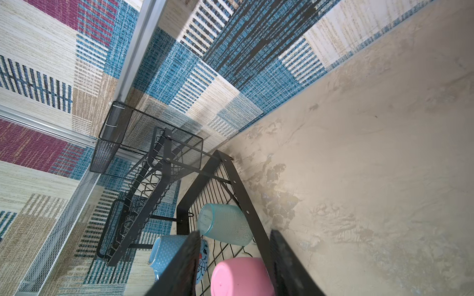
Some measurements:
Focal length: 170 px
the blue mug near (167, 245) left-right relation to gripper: Left
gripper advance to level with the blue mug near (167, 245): 16.0 cm
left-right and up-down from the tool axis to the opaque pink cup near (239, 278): 0.7 cm right / 20.2 cm down
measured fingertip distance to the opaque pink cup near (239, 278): 21.9 cm
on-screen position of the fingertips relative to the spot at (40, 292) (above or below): Above
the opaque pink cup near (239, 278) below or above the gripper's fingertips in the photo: Below
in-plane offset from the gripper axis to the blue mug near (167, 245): 14.1 cm left / 23.6 cm down
